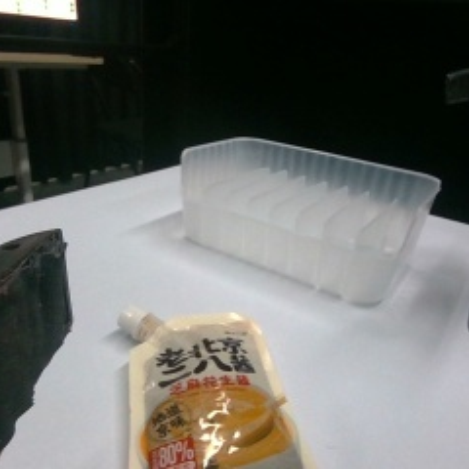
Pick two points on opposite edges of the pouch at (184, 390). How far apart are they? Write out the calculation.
Physical size ≈ 8.8 cm
Endpoints: (129, 390), (280, 390)
Size in pixels = 280 − 129 = 151 px
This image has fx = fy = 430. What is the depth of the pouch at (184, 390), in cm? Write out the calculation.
Distance from the camera = focal length × physical size ÷ size in pixels = 430 × 8.8 ÷ 151 = 25.1 cm
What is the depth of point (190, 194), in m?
0.445
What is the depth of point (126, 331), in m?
0.295
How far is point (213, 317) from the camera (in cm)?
30.9
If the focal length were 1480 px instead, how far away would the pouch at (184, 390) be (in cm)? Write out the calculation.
Distance from the camera = focal length × physical size ÷ size in pixels = 1480 × 8.8 ÷ 151 = 86.3 cm
